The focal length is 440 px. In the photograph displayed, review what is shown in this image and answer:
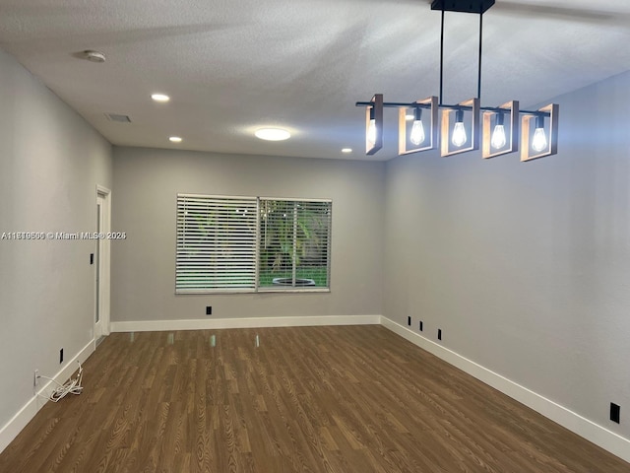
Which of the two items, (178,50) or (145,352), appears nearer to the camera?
(178,50)

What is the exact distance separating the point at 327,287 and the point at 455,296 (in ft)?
7.91

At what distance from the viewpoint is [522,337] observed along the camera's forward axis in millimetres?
3777

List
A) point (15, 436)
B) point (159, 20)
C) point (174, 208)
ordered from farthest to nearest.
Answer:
point (174, 208) → point (15, 436) → point (159, 20)

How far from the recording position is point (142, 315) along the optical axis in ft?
20.1

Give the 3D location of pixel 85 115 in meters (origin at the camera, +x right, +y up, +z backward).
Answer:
(-2.30, 1.21, -4.37)

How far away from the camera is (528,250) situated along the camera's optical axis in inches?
147

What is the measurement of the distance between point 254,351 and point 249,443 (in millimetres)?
2267

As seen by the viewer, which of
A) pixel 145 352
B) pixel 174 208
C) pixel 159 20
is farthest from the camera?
pixel 174 208

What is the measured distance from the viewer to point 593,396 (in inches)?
122

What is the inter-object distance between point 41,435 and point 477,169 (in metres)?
4.33

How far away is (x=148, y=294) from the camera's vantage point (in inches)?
242

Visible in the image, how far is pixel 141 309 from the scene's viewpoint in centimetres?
613

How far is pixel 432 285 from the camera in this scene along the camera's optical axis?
5.31 m

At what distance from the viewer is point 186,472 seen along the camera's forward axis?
2.56 meters

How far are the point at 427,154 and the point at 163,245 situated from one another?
3817mm

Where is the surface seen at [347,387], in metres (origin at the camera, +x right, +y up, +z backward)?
(0.31, -1.40, -4.04)

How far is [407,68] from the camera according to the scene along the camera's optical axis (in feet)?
9.79

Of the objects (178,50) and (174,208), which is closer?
(178,50)

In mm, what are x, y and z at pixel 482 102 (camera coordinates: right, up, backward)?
(1435, 1141, -3730)

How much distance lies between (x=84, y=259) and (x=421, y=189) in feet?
13.3

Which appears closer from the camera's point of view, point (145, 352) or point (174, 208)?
point (145, 352)

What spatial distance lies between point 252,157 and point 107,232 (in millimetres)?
2248
